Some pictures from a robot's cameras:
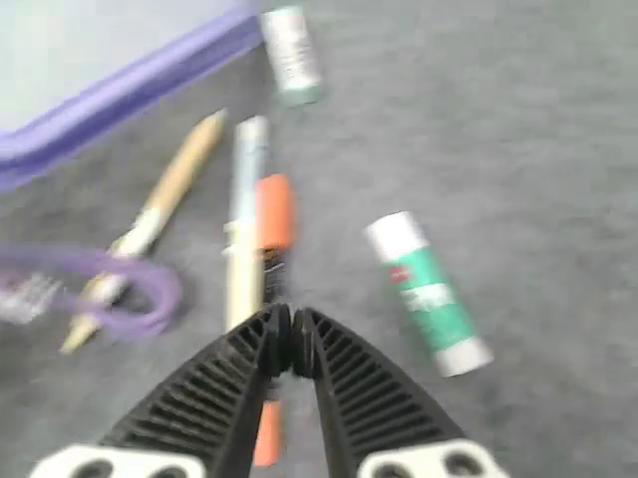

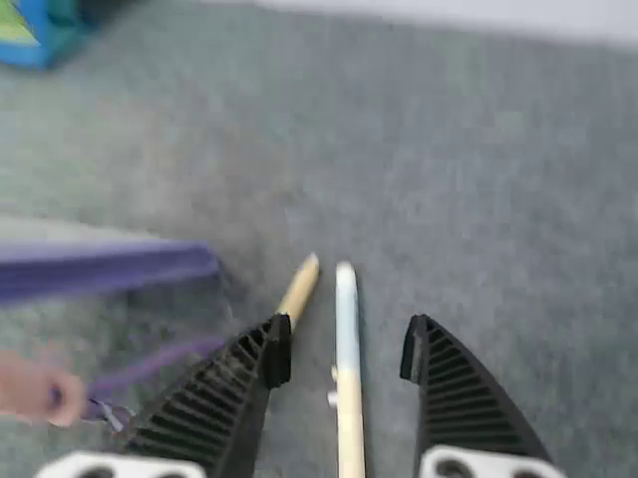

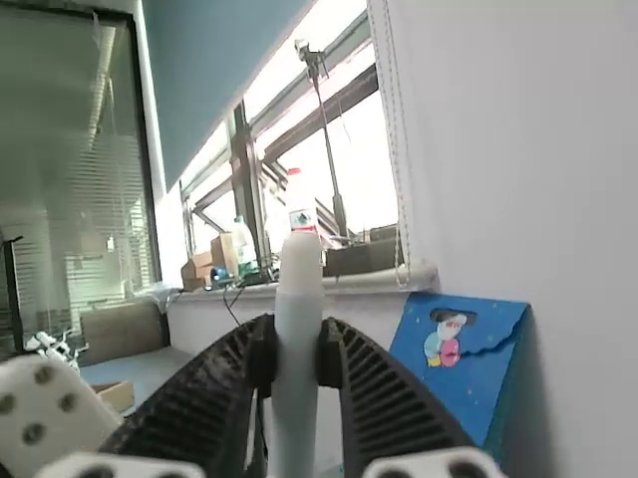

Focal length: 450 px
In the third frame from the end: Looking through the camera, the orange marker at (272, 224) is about 0.23 m away.
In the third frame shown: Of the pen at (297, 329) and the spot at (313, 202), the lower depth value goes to the pen at (297, 329).
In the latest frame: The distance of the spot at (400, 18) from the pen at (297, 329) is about 0.66 m.
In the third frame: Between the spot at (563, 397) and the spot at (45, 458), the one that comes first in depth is the spot at (45, 458).
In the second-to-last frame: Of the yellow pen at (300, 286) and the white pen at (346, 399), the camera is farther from the yellow pen.
